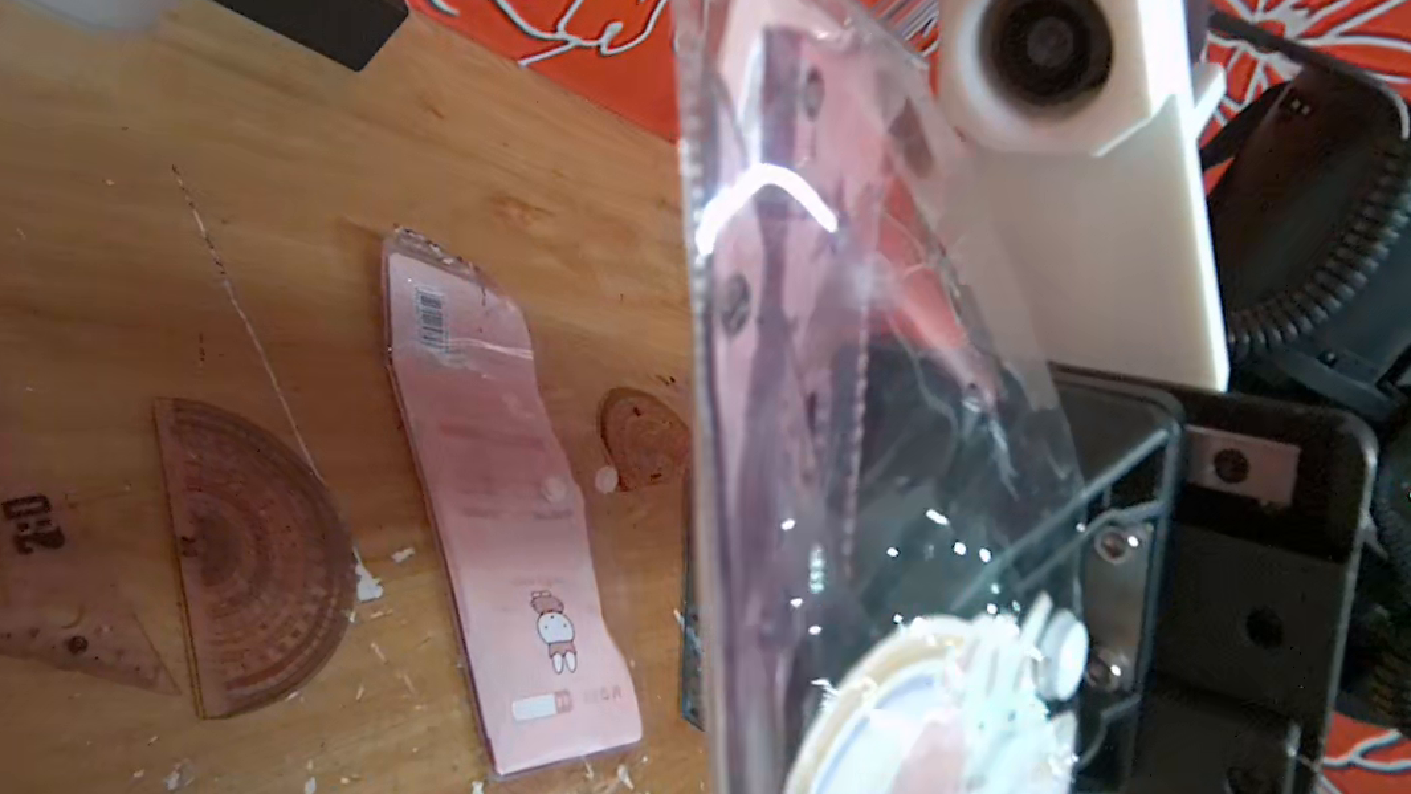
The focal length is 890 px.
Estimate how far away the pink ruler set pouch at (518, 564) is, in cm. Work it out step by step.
Physical size ≈ 22.3 cm
Edge pixels: (434, 244), (570, 758)
Size in the image = √((570 − 434)² + (758 − 244)²) = 532 px
Depth = focal length × physical size / size in the image = 890 × 22.3 / 532 = 37.3 cm
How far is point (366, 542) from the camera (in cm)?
32.0
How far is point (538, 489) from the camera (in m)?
0.397
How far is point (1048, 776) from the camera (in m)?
0.142
